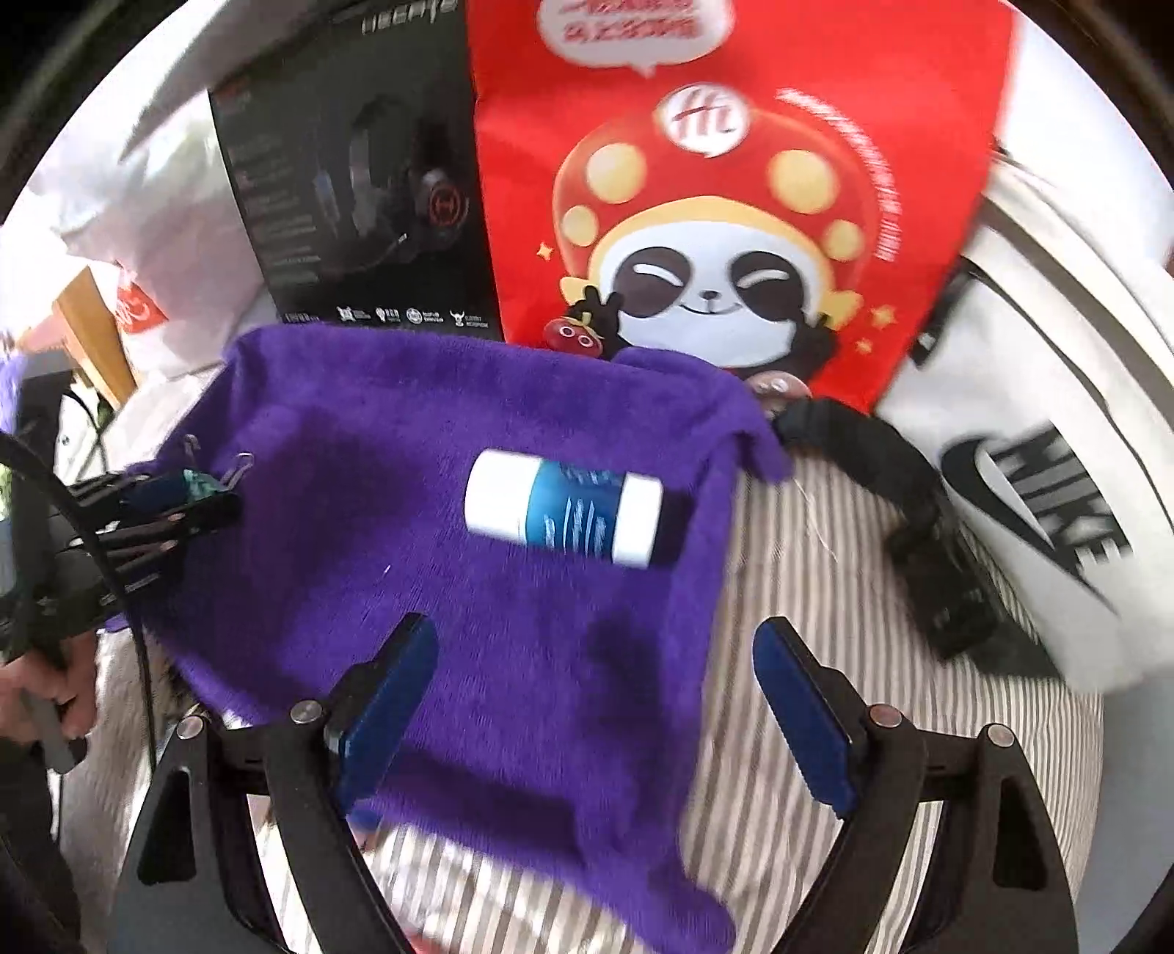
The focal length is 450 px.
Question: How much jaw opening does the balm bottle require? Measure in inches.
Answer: 1.3

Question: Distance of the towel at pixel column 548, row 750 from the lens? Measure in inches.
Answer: 6.1

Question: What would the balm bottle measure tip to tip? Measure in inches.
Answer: 3.1

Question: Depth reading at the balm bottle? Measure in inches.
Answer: 6.9

